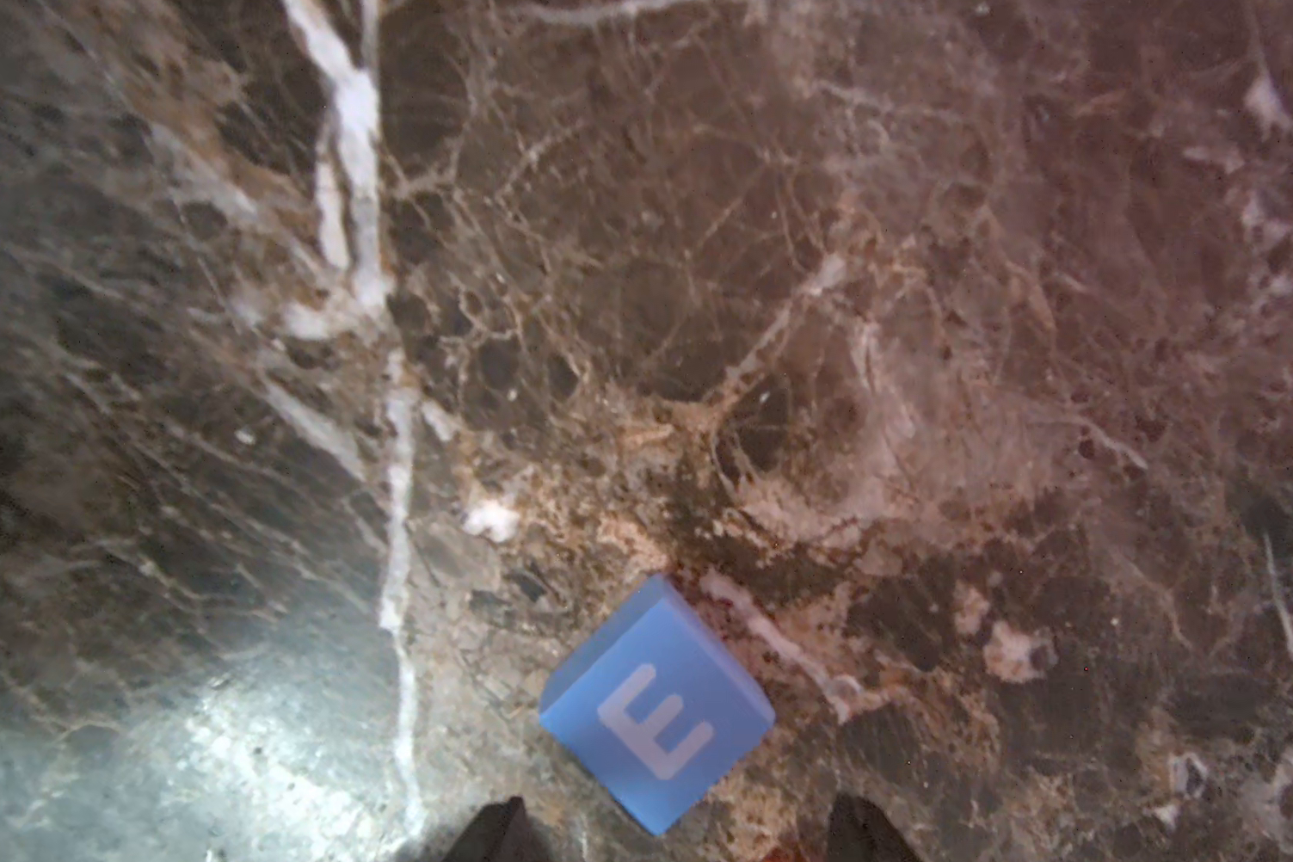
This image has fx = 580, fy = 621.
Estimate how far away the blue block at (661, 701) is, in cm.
9.6
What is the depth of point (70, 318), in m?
0.092
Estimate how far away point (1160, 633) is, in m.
0.127
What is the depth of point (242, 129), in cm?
9.1
